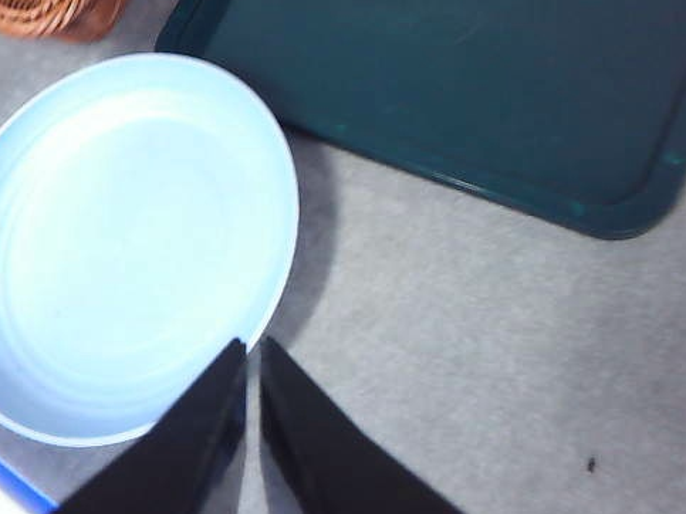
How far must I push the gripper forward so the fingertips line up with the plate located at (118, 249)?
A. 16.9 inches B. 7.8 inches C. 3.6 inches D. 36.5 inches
B.

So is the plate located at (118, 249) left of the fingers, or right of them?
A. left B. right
A.

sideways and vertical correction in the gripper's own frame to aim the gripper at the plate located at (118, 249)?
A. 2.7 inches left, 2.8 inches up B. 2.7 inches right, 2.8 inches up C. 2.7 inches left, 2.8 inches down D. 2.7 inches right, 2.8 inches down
C.

